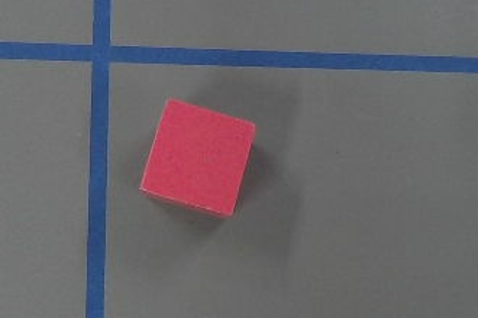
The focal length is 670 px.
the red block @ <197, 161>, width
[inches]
About 1.9 inches across.
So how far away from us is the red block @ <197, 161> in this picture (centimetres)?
35.0 centimetres, roughly.
